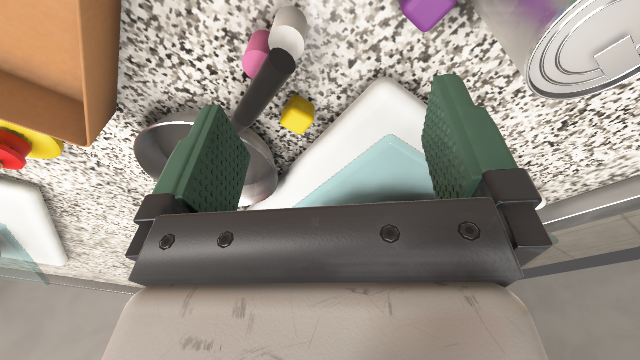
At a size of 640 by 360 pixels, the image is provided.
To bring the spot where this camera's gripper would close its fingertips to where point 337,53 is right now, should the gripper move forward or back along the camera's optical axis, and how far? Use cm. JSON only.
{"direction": "forward", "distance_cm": 11.1}

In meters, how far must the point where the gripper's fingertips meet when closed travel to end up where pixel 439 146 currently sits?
0.054

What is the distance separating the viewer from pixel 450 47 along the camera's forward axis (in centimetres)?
23.1

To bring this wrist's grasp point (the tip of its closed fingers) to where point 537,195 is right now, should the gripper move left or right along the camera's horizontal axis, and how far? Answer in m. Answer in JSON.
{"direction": "right", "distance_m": 0.053}

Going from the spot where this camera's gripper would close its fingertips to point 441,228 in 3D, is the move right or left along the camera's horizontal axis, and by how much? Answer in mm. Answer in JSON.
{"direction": "right", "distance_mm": 26}

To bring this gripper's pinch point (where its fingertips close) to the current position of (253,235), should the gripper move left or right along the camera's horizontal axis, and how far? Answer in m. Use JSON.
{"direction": "left", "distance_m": 0.021}

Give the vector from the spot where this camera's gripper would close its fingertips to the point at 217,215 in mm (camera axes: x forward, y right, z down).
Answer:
(-54, -33, 39)

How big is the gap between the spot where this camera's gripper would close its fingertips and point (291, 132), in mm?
203

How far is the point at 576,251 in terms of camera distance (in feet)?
9.155

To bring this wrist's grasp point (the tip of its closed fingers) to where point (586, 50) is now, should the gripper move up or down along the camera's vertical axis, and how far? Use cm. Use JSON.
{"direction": "up", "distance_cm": 3.9}

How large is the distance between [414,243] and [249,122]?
0.721 feet

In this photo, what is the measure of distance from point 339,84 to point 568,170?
356mm

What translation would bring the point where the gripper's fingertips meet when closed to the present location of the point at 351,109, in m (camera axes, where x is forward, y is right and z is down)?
(0.141, 0.030, -0.045)

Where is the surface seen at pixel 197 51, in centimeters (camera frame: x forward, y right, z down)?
(24.3, -11.6, -12.1)

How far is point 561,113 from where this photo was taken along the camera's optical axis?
0.933 ft

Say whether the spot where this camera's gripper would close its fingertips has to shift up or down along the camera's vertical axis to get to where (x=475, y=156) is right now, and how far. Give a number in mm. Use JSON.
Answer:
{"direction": "down", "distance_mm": 21}

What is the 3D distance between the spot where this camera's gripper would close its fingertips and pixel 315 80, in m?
0.154

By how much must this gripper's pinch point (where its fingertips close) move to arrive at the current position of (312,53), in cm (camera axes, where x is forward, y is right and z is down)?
(11.2, -1.0, -8.9)

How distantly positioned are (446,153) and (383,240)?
0.051 metres

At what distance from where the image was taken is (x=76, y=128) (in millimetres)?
274
